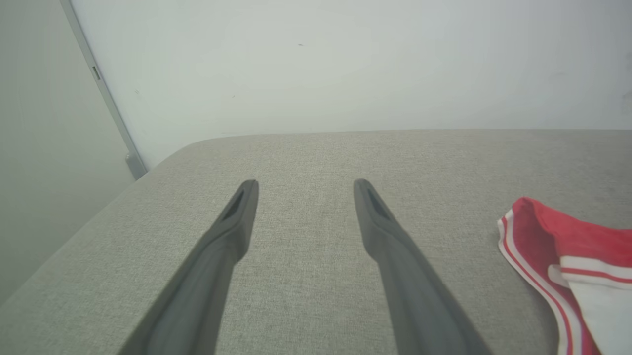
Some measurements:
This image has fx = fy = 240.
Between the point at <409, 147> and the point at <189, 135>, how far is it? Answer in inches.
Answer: 27.4
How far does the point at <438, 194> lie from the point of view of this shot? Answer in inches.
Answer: 11.7
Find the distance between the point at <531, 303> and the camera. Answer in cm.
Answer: 18.5
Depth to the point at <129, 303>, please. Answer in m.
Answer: 0.216
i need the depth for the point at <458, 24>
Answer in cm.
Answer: 54.6
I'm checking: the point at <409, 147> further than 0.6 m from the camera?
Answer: nope
